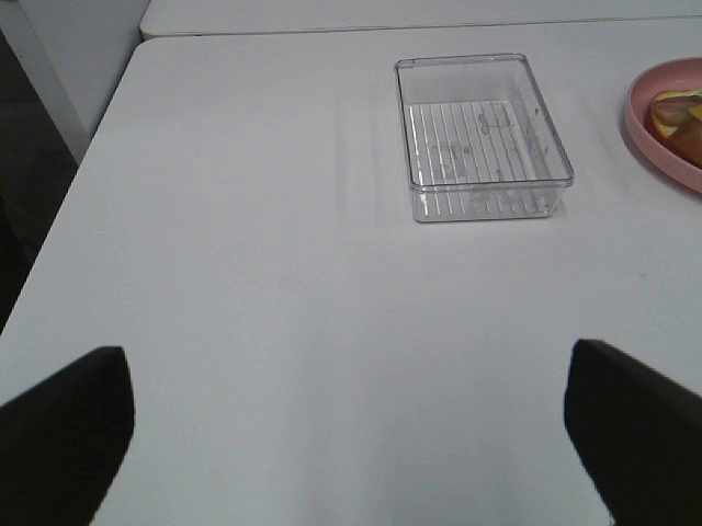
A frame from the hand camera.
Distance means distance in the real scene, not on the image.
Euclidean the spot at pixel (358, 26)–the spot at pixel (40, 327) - 507 millimetres
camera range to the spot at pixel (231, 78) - 639 millimetres
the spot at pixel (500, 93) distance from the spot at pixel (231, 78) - 307 millimetres
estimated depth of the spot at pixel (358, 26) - 701 millimetres
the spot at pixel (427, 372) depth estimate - 387 millimetres
